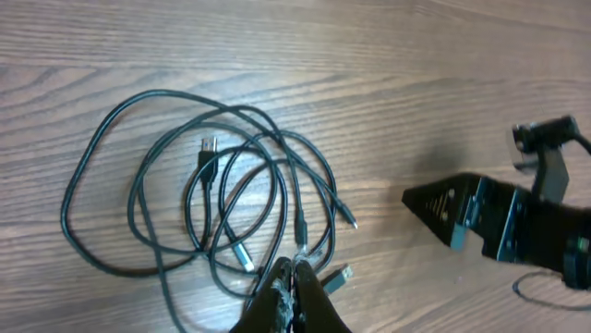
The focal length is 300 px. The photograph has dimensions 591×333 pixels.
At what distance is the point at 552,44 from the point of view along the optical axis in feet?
1.531

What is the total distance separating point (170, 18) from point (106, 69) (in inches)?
2.89

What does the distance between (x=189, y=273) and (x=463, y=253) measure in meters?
0.336

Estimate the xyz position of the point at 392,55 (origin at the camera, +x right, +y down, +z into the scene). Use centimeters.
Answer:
(11.6, -13.5, 35.8)

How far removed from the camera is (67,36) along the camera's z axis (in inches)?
9.66

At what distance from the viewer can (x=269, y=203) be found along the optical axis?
11.81 inches

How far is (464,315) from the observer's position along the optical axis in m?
0.386

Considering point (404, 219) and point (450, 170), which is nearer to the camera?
point (404, 219)

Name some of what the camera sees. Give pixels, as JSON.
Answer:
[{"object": "cables", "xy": [185, 193]}]

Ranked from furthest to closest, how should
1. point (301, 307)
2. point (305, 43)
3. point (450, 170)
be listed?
point (450, 170)
point (305, 43)
point (301, 307)

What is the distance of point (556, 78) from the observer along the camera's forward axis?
46.8cm

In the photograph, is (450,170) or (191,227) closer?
(191,227)

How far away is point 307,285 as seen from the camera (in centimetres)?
7.3

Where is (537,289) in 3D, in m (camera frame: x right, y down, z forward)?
(0.356, 0.179, 0.438)

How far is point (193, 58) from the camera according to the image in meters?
0.279

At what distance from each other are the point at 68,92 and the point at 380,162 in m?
0.308

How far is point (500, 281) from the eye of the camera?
16.18 inches

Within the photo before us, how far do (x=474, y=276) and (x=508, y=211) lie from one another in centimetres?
19.7
